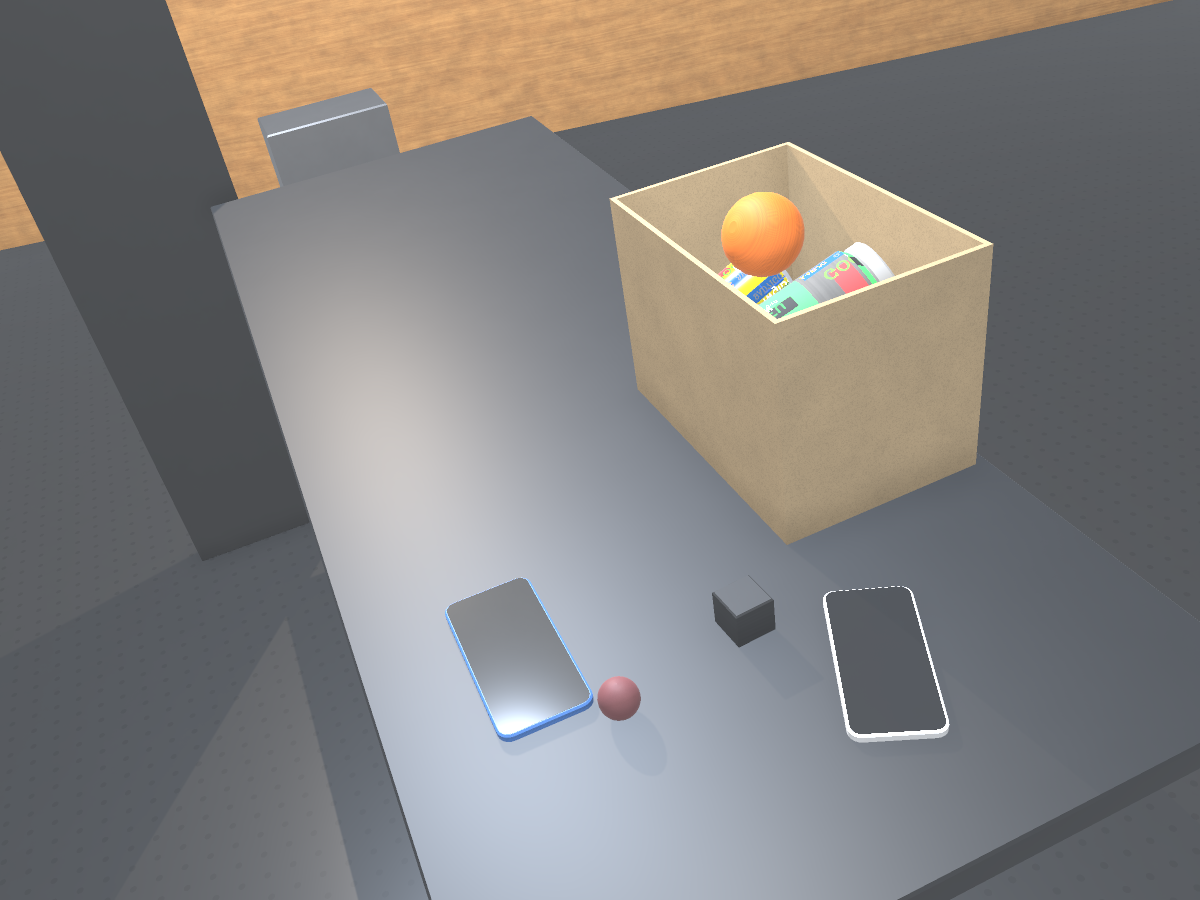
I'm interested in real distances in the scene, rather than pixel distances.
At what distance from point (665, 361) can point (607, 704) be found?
383 mm

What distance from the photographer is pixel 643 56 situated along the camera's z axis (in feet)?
12.559

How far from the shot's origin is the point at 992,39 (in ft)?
13.261

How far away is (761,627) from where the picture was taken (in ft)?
2.719

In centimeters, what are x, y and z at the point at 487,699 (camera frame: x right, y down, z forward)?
(-8.6, 19.1, 81.4)

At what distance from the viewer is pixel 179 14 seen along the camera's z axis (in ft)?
11.346

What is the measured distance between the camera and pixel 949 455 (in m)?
0.945

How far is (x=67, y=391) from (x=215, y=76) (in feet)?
4.395

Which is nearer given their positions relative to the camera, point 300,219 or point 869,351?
point 869,351

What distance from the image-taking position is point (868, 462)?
0.906 meters

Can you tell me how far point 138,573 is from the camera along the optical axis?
2162mm

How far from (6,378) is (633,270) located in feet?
8.393

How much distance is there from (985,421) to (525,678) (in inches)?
62.89

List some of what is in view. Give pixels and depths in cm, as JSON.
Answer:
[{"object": "block", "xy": [744, 611], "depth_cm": 81.2}]

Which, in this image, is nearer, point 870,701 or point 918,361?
point 870,701

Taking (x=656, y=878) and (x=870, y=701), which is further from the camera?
(x=870, y=701)

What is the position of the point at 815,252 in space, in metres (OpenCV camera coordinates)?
(0.221, -0.202, 1.087)

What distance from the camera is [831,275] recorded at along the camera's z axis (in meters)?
0.880
